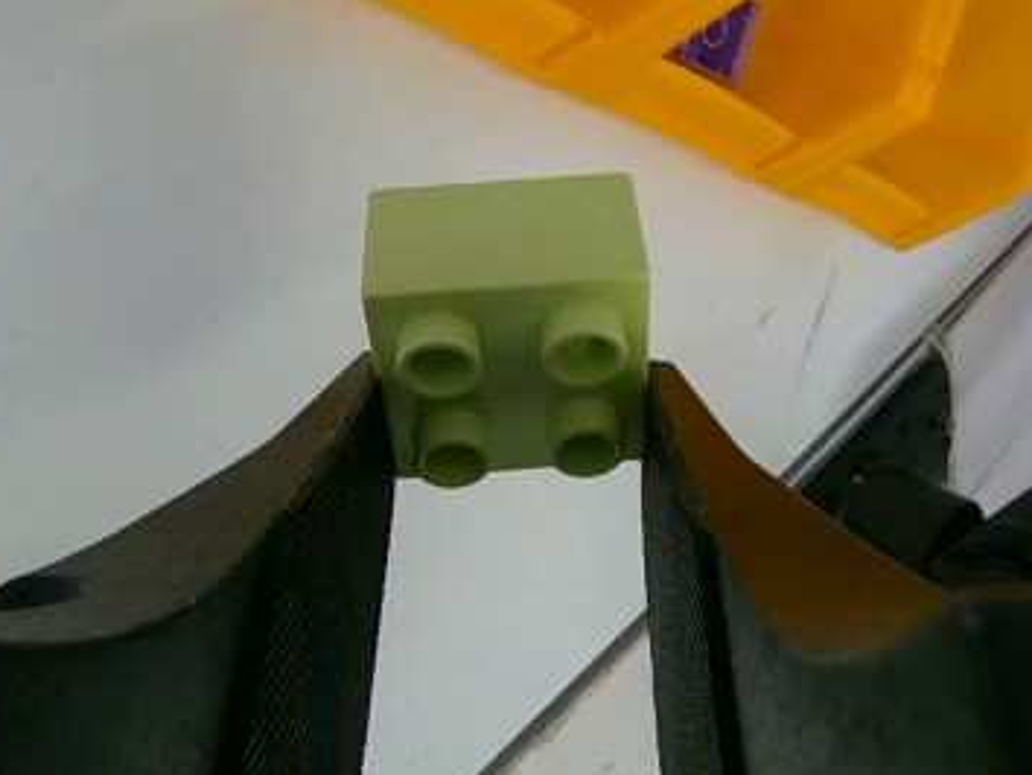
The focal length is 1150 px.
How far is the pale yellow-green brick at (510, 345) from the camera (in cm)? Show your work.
True span: about 3.4 cm
Opposite edges: (497, 181), (521, 468)
Span in the image = sqrt((521 - 497)^2 + (468 - 181)^2) = 288 px
Distance from the camera = focal length * true span / span in the image = 1150 * 3.4 / 288 = 13.6 cm
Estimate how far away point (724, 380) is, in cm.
50.5
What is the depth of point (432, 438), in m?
0.129
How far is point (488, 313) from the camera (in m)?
0.122
